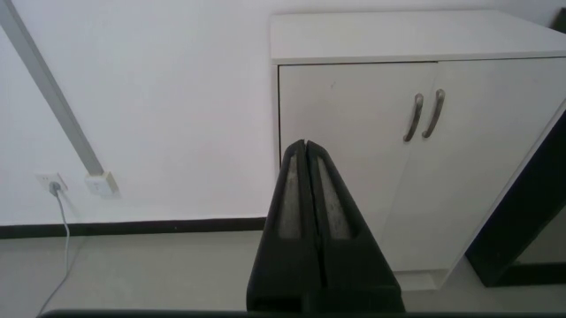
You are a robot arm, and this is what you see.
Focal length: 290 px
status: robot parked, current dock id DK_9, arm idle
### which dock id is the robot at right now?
the robot is at dock DK_9.

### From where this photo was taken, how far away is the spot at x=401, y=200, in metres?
0.578 metres

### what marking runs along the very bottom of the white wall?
there's a plain dark band running along the bottom of the wall.

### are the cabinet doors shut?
yes, they're shut

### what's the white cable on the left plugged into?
the cable is plugged into an outlet on the wall.

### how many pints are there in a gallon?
there are 8 pints in a gallon.

